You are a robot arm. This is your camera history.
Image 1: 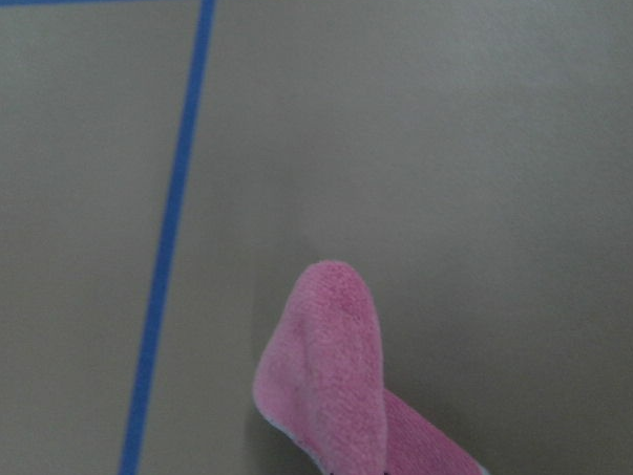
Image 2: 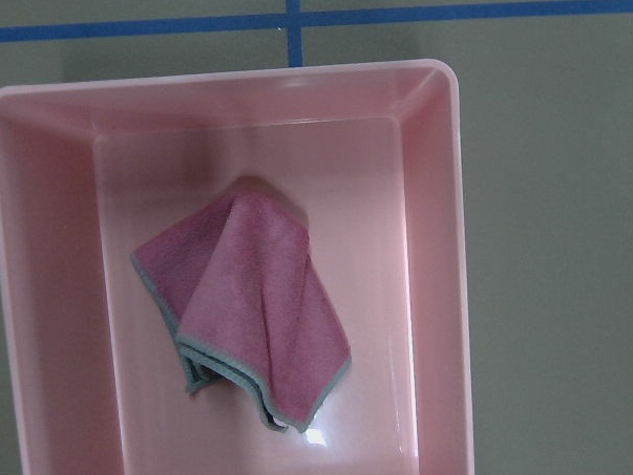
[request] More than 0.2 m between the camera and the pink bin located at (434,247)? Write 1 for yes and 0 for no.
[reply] 1
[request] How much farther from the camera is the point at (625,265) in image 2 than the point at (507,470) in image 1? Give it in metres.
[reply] 0.131 m
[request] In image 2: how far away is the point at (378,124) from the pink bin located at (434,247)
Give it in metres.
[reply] 0.106 m
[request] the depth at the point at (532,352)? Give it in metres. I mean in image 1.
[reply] 0.244 m
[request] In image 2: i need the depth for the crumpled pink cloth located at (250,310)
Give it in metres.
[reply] 0.308 m
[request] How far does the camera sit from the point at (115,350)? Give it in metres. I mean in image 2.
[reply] 0.361 m
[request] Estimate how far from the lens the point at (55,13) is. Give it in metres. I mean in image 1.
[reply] 0.349 m
